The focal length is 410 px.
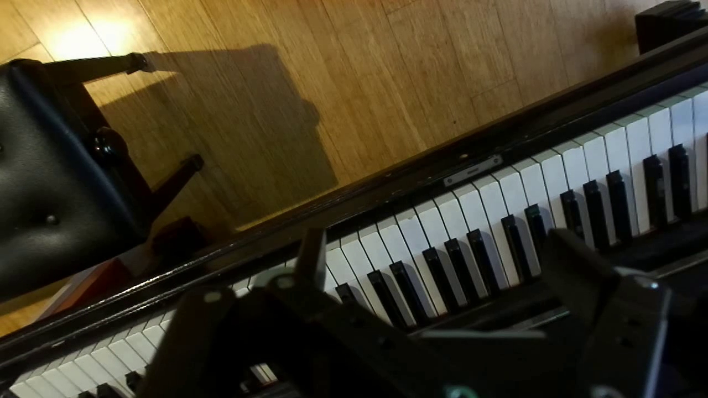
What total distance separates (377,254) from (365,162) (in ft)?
2.492

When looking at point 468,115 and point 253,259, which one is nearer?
point 253,259

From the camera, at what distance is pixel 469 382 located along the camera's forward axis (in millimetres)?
72

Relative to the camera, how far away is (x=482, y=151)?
18.12 inches

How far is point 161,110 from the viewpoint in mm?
1113

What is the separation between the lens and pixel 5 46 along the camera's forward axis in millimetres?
1044

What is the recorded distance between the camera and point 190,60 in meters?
1.068

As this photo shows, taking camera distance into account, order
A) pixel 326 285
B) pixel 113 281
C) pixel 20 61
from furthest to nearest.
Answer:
pixel 113 281 > pixel 20 61 > pixel 326 285

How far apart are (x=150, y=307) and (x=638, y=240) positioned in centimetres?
58.6

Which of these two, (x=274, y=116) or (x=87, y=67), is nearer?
(x=87, y=67)

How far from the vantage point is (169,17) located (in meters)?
1.030

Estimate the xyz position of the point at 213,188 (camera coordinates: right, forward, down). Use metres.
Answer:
(-0.423, 1.201, -0.034)

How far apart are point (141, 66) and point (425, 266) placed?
96.7cm

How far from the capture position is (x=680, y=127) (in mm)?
431

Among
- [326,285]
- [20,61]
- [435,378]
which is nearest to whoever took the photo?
[435,378]

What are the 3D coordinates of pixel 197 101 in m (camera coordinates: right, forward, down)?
(-0.435, 1.107, -0.270)

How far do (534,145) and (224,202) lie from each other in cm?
97.4

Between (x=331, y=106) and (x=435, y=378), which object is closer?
(x=435, y=378)

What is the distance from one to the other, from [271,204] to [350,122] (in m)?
0.345

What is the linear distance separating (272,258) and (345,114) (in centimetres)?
74.1

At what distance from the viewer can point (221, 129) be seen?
1.138 metres

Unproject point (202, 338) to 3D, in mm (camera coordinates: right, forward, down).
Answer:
(-35, 93, 31)

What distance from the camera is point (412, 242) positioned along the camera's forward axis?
1.511 ft
